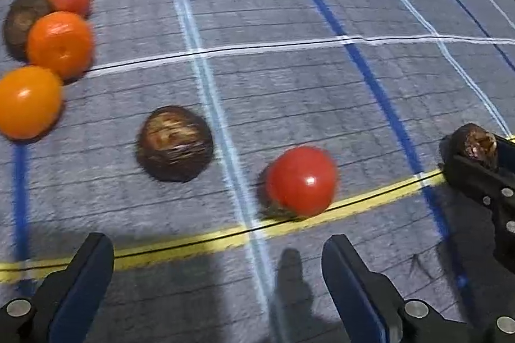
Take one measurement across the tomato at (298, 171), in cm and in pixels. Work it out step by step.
Real size ≈ 3.1 cm
Edges: (293, 218), (302, 145)
Apparent size = √((302 − 293)² + (218 − 145)²) = 74 px
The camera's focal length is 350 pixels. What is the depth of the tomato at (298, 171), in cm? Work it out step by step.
Depth = focal length × real size / apparent size = 350 × 3.1 / 74 = 14.7 cm
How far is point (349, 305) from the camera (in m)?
0.084
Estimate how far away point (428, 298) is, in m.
0.135
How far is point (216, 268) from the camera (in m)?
0.139
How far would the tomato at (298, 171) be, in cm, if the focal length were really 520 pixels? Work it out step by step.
Depth = focal length × real size / apparent size = 520 × 3.1 / 74 = 21.8 cm
